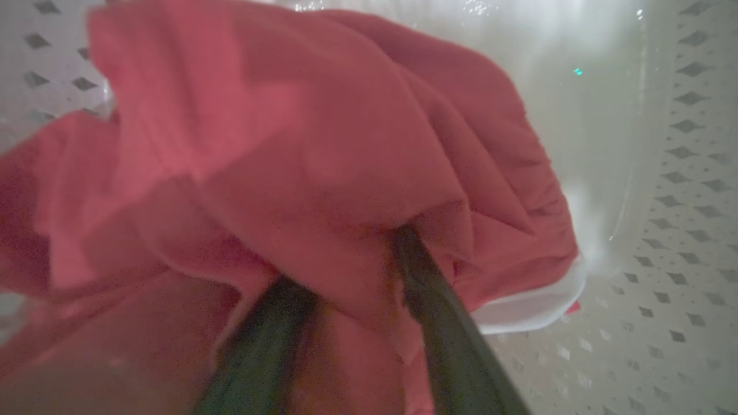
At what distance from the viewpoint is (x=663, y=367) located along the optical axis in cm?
12.2

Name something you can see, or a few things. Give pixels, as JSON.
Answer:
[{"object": "clothes", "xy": [300, 149]}]

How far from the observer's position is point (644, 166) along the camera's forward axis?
0.423ft

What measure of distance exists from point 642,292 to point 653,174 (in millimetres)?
59

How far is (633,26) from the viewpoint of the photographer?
109mm

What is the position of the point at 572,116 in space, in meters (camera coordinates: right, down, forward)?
(0.105, -0.042, 0.143)

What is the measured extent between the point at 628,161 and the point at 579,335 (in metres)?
0.098

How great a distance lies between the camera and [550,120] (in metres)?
0.147

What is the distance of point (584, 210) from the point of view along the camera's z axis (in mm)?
153

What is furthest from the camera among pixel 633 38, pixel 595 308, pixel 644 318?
pixel 595 308

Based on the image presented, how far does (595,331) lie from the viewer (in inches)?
5.91

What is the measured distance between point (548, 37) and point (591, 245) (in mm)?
112

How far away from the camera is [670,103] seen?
112mm

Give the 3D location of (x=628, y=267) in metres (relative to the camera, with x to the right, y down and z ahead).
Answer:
(0.135, 0.036, 0.142)

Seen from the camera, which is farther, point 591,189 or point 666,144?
point 591,189

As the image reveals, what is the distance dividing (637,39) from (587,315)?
0.140 m

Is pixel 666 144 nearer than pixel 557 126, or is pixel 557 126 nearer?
pixel 666 144

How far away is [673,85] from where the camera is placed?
10.9 cm
